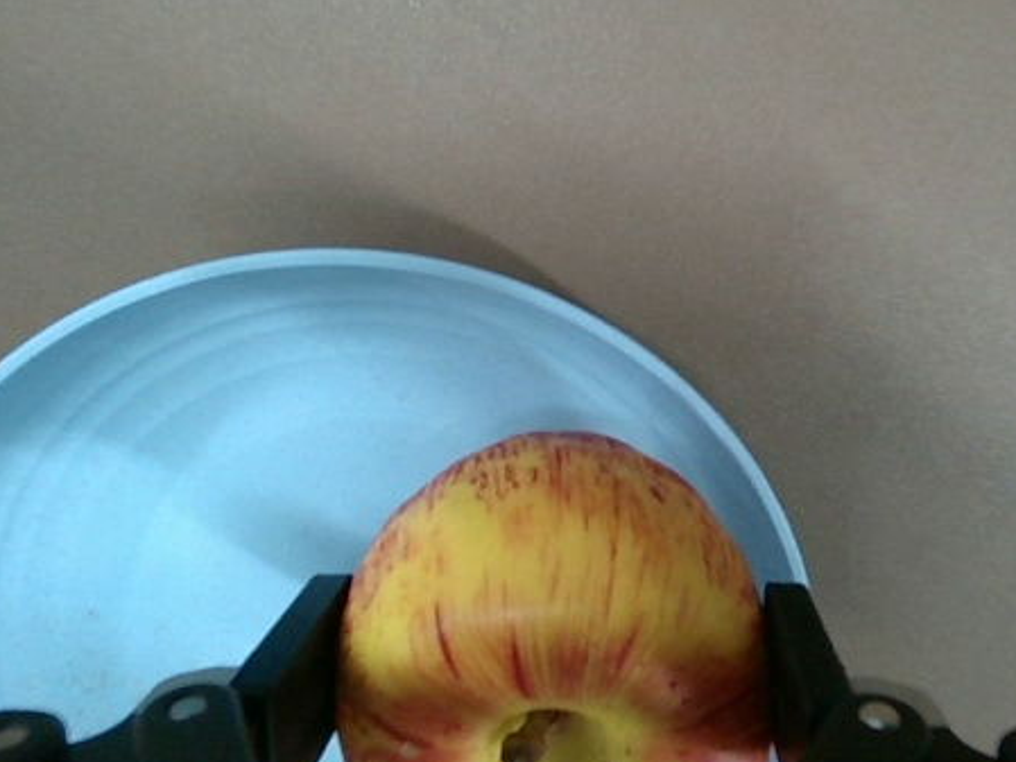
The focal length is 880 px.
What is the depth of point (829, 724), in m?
0.11
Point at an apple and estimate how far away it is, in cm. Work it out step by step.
Pixel: (553, 659)
Edges: (342, 641), (763, 641)
Apparent size = 763 - 342 = 421 px
Actual size ≈ 6.7 cm
Distance = focal length × actual size / apparent size = 880 × 6.7 / 421 = 14.0 cm
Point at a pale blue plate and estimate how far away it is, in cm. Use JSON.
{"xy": [207, 442], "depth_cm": 19.0}
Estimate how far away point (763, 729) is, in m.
0.14
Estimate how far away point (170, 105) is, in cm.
17.9
